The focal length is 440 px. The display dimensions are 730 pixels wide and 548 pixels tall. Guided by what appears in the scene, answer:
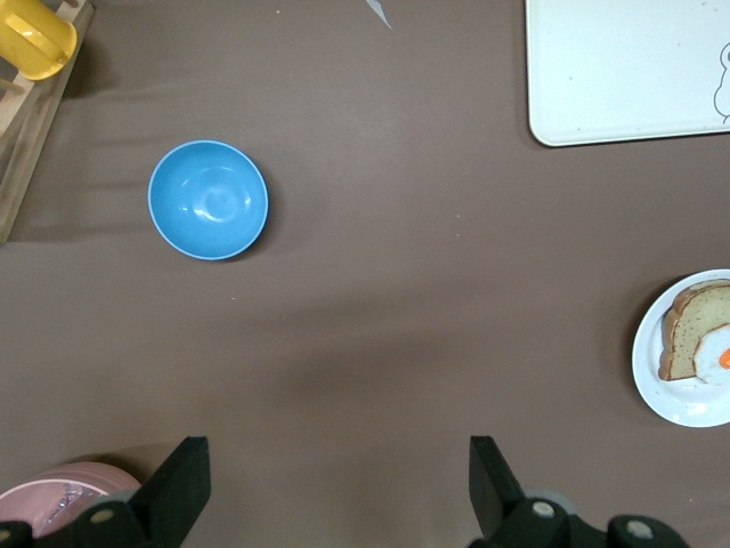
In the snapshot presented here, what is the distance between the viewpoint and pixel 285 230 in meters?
0.56

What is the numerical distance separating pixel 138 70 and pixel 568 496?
814mm

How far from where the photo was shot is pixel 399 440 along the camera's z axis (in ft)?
2.02

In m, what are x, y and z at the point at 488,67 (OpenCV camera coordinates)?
(0.148, -0.261, 0.543)

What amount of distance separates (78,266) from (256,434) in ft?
1.04

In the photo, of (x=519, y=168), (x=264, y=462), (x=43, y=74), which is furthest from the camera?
(x=264, y=462)

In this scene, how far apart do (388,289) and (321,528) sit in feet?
1.19

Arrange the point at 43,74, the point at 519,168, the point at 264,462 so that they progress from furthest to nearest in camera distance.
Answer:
the point at 264,462 → the point at 519,168 → the point at 43,74

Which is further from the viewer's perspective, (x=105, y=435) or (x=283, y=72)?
(x=105, y=435)

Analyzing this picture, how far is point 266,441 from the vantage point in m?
0.61

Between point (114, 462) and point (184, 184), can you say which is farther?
point (114, 462)

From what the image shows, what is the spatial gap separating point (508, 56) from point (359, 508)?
2.092 feet

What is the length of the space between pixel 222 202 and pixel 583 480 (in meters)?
0.64

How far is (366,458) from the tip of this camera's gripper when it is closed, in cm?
49.2

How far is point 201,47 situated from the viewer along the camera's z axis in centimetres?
52.1

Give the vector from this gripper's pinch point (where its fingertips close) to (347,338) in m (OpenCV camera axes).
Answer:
(-0.018, 0.017, 0.425)

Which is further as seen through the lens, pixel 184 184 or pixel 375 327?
pixel 375 327

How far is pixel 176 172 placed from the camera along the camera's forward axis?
51.1 cm

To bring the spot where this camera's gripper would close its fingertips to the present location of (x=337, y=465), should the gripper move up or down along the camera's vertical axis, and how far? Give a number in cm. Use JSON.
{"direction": "down", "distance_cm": 19.9}

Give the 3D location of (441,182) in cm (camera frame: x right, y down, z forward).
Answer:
(9.3, -12.3, 56.2)

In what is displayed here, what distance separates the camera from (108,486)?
52.3 centimetres

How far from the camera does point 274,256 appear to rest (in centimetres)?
56.6

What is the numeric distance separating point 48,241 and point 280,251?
28.8 cm

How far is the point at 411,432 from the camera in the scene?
24.24 inches

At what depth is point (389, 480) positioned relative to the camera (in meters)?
0.63

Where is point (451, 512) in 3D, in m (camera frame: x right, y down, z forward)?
(0.120, 0.339, 0.639)

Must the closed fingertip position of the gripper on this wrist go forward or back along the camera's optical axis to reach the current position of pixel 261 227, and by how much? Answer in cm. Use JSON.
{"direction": "forward", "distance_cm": 35.2}
